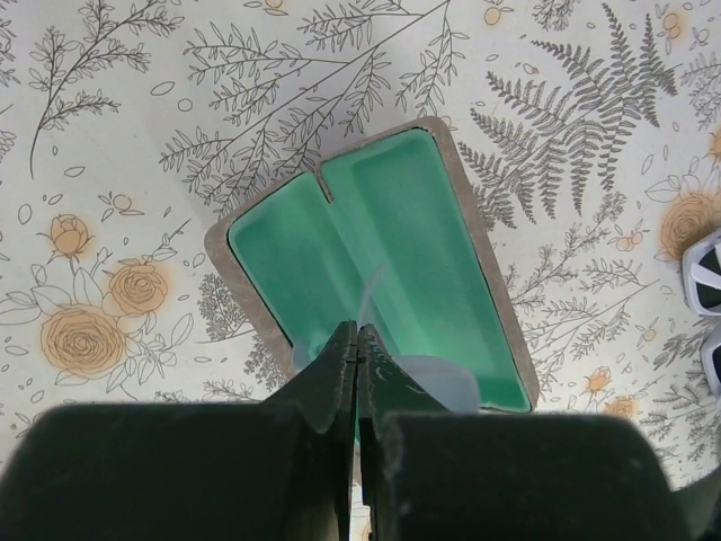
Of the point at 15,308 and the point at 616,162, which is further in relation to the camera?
the point at 616,162

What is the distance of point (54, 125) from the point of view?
19.3cm

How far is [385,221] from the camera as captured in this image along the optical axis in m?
0.22

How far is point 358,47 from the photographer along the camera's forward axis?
8.25 inches

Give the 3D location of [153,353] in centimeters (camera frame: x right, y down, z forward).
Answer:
(-11.2, 4.2, 23.4)

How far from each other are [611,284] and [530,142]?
113mm

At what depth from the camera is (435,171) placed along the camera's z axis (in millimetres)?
181

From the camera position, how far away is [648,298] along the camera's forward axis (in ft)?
0.97

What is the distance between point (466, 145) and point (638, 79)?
107mm

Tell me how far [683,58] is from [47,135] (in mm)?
332

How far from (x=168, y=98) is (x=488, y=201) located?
0.563 feet

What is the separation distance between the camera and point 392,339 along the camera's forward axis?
0.26 meters

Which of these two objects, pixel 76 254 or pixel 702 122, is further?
pixel 702 122

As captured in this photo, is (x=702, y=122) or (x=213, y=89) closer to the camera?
(x=213, y=89)

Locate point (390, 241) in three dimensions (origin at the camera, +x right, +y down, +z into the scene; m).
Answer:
(0.015, -0.017, 0.230)

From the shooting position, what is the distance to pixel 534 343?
286mm

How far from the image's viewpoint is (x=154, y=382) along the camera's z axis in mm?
239

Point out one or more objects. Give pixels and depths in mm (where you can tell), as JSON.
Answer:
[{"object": "light blue cloth", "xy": [445, 383]}, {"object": "case", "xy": [478, 242], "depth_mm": 193}]
